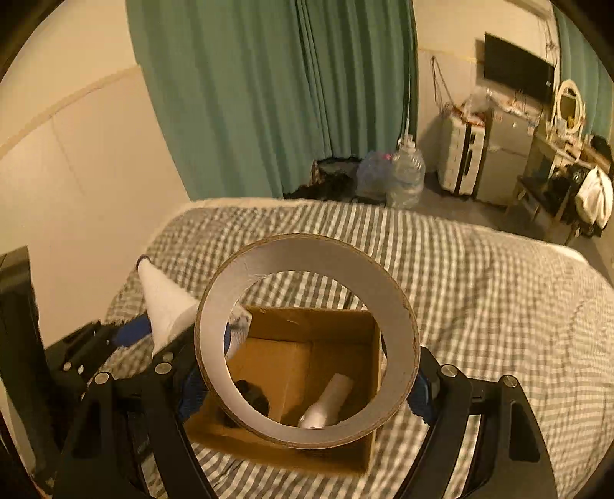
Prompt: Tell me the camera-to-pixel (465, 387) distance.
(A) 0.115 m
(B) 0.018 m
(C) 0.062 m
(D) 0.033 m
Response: C

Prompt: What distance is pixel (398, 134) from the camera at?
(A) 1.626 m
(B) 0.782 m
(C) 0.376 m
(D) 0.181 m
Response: A

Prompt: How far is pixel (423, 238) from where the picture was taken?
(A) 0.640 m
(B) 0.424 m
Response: B

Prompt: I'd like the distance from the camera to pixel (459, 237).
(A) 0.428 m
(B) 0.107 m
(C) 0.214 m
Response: A

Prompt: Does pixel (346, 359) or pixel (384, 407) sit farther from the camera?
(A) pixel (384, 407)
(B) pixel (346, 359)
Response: B

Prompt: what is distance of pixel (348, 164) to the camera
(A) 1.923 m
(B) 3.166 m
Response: A

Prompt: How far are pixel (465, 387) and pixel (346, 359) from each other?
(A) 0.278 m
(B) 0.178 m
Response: A

